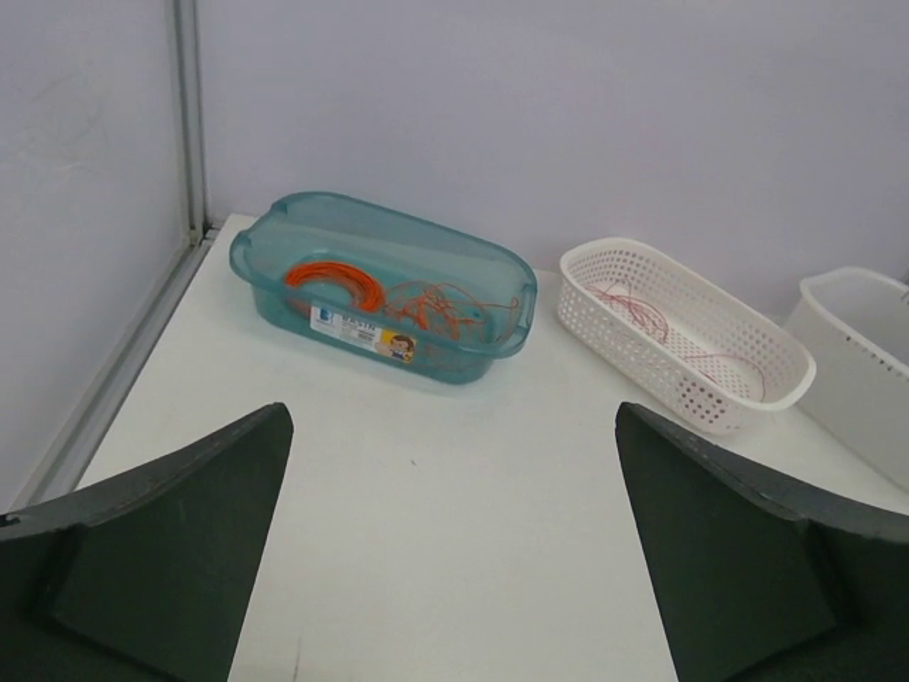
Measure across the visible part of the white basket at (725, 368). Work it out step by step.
Actual span ≈ 34.3 cm
Opposite edges: (561, 259), (784, 408)
Span in the image = √((784 - 561)² + (408 - 259)²) = 268 px
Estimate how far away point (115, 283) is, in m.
0.623
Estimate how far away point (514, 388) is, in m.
0.703
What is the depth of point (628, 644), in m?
0.488
